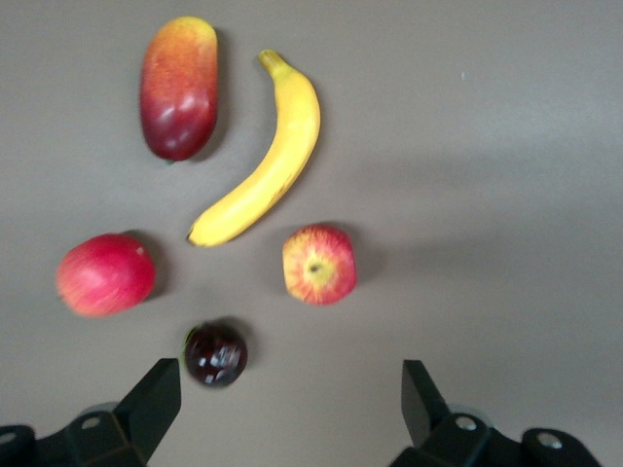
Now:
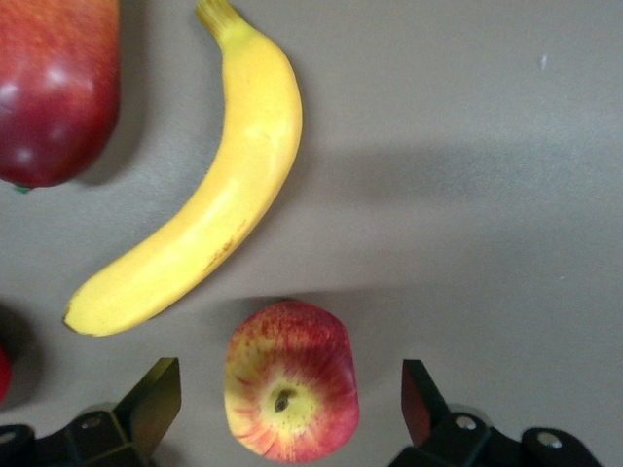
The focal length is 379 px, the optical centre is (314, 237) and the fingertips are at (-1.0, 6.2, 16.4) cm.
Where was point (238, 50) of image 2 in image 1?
[283, 80]
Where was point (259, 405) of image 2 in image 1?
[302, 269]
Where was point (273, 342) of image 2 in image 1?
[308, 236]
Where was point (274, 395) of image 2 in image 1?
[310, 265]
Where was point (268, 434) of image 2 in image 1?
[307, 285]
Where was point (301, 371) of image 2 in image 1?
[324, 250]
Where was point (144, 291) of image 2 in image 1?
[236, 216]
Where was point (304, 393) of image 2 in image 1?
[326, 263]
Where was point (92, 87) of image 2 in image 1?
[208, 105]
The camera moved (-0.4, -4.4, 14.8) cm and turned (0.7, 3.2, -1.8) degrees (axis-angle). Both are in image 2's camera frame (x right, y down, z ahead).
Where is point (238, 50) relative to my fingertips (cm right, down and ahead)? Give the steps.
Match in image 1: (283, 80)
Lens distortion: small
Corrected for the turn = (283, 80) rotated by (-0.7, -3.2, 1.8) degrees = (267, 83)
Parallax in y = 83 − 50 = 33 px
Pixels from centre = 83 − 237 = -154 px
Depth = (focal length × move down − pixels from centre × move ahead) / parallax = (379 × (-4.4) − (-154) × 14.8) / 33 = (-1667.6 − (-2279.2)) / 33 = 611.6 / 33 = 18.5 cm
Right of the camera ≈ -3.8 cm
Down from the camera ≈ -9.3 cm
From the fingertips = (right, down, depth) − fingertips = (-3.8, -9.3, 18.5) − (-1.0, 6.2, 16.4) = (-2.8, -15.5, 2.1) cm
If I closed now, would that point be between the fingertips? no
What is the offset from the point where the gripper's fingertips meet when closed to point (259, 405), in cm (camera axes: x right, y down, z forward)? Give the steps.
Match in image 1: (302, 269)
Lens distortion: small
Corrected for the turn = (302, 269) rotated by (-0.7, -3.2, 1.8) degrees = (280, 273)
Parallax in y = 273 − 405 = -132 px
Pixels from centre = 273 − 237 = 36 px
Depth = (focal length × move down − pixels from centre × move ahead) / parallax = (379 × (-4.4) − 36 × 14.8) / (-132) = (-1667.6 − 532.8) / (-132) = -2200.4 / (-132) = 16.7 cm
Right of the camera = (x − centre x) × depth / focal length = (259 − 314) × 16.7 / 379 = -2.4 cm
Down from the camera = (y − centre y) × depth / focal length = (405 − 237) × 16.7 / 379 = 7.4 cm
From the fingertips = (right, down, depth) − fingertips = (-2.4, 7.4, 16.7) − (-1.0, 6.2, 16.4) = (-1.4, 1.2, 0.3) cm
If I closed now, would that point be between the fingertips? maybe
